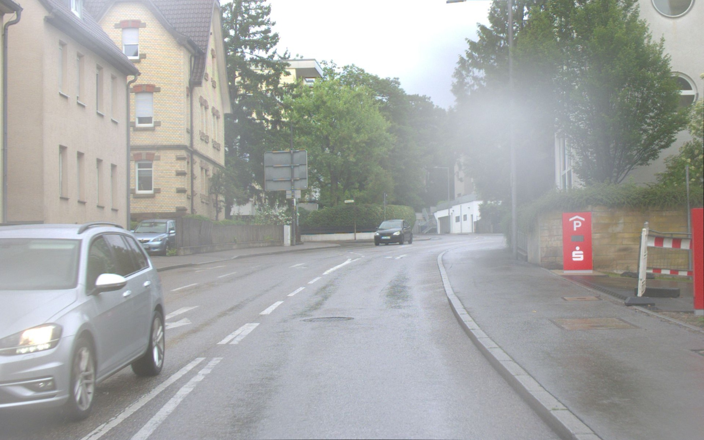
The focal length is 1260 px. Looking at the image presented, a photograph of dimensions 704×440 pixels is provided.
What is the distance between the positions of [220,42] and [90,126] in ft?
76.8

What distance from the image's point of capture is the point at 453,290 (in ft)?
80.6

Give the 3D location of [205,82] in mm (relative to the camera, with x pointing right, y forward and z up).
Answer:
(-6724, 58450, 6152)

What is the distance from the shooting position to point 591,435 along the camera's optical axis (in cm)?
799

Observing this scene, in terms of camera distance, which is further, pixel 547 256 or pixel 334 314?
pixel 547 256

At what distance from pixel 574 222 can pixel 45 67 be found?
15423mm

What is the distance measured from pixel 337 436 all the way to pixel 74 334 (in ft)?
7.66

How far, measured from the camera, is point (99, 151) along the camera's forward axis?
39.3 meters

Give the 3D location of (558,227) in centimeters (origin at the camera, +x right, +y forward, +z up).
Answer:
(526, 3167, -29)

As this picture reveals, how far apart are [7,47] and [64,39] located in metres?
4.95

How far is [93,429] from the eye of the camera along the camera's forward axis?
9113 millimetres

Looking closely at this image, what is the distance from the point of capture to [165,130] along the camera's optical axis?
56.9 m

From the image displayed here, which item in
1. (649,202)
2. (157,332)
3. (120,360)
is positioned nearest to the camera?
(120,360)

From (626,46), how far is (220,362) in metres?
21.0

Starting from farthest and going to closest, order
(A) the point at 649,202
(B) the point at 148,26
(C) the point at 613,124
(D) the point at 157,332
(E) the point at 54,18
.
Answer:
(B) the point at 148,26
(E) the point at 54,18
(C) the point at 613,124
(A) the point at 649,202
(D) the point at 157,332

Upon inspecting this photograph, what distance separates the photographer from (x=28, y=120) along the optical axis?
114 ft

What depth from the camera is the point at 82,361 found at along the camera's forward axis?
30.2 feet

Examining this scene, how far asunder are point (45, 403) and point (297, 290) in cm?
1655

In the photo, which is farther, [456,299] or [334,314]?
[456,299]

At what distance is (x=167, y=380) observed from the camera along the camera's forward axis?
1181 centimetres

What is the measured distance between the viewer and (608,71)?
32904 millimetres

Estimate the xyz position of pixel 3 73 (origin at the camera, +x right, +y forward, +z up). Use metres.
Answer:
(-8.36, 30.38, 3.42)

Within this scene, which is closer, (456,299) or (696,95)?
(456,299)
